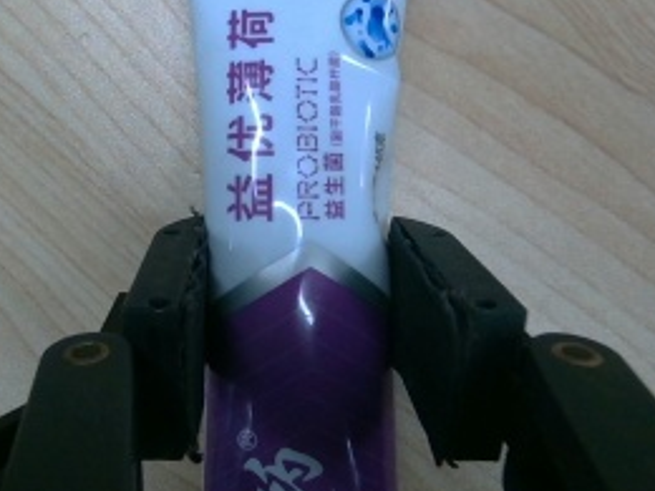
**Question:** What's the depth to the point at 575,479? A rough figure will do. Say it as you would aloud.
**Answer:** Six centimetres

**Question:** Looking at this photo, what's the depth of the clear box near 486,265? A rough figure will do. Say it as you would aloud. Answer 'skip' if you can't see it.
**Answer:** skip

**Question:** Measure the point at 414,479 to the toothpaste tube near 301,177, straight line. A rough figure will do. Say it as you would aloud. Answer 'skip' if you can't see it.
**Answer:** Seven centimetres

